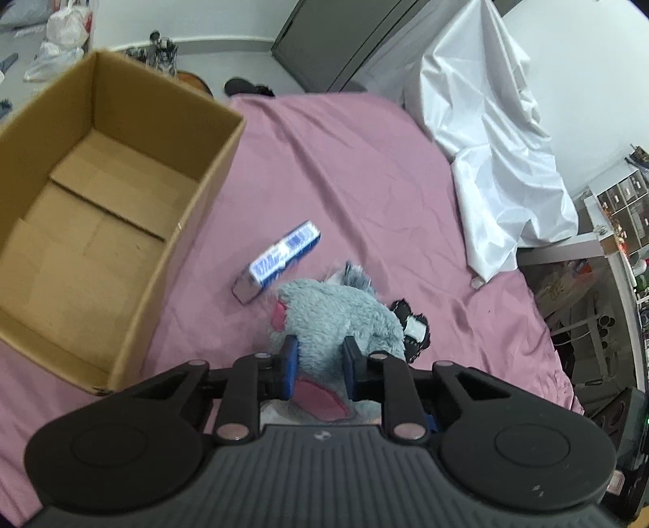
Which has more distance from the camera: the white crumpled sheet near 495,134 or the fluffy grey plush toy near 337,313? The white crumpled sheet
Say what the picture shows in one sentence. A black gripper is over a pink cloth holding a fluffy grey-and-pink plush toy, a small blue-and-white carton and an open cardboard box, with a white sheet draped nearby.
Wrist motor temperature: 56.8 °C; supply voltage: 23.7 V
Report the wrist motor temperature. The wrist motor temperature is 56.8 °C.
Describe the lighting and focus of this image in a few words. Evenly lit, mostly sharp
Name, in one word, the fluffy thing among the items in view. Plush
